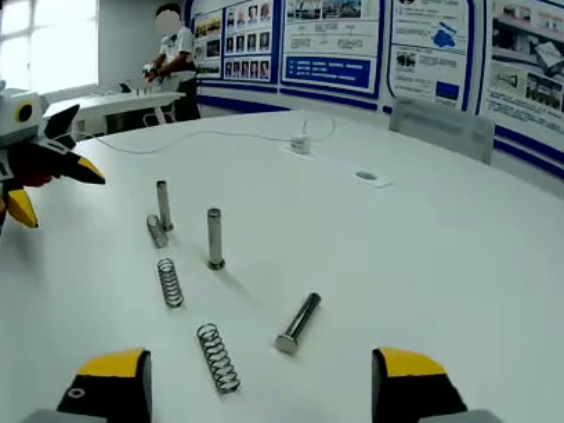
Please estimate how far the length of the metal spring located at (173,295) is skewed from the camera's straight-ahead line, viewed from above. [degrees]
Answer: 31
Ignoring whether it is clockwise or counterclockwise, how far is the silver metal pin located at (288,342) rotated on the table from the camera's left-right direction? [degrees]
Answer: 60
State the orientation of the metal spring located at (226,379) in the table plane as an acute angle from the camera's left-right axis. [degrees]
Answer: 63
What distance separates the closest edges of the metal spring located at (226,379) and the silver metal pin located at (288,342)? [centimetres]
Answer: 3.2
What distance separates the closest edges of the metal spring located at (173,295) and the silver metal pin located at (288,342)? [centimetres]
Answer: 8.5
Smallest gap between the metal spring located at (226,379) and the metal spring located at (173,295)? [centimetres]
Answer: 3.1
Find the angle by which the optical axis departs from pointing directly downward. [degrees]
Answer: 63
